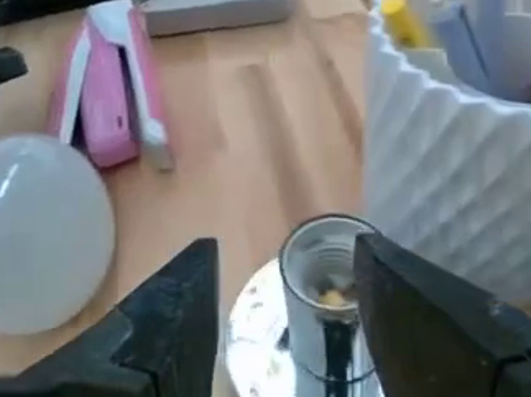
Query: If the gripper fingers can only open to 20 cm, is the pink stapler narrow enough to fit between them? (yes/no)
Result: Yes
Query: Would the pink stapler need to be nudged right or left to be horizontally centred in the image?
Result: Right
